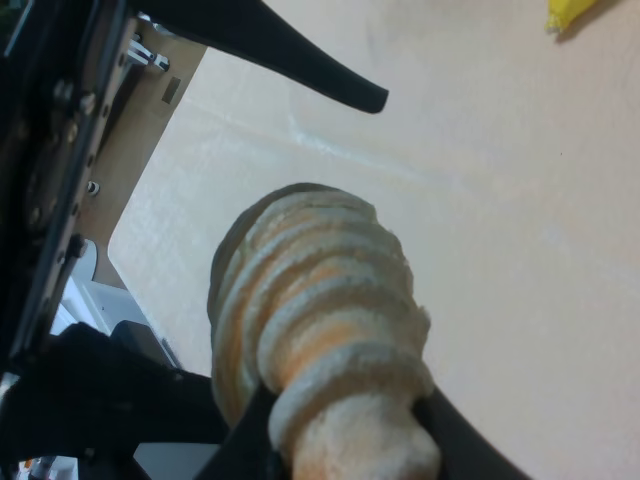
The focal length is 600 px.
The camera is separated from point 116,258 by 69.6 cm.
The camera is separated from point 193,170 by 64.0 cm.
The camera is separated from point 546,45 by 37.6 cm.
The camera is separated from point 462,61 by 42.1 cm.
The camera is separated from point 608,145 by 32.7 cm.
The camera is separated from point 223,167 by 59.9 cm.
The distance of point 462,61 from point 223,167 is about 26.8 cm.
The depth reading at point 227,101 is 63.9 cm.
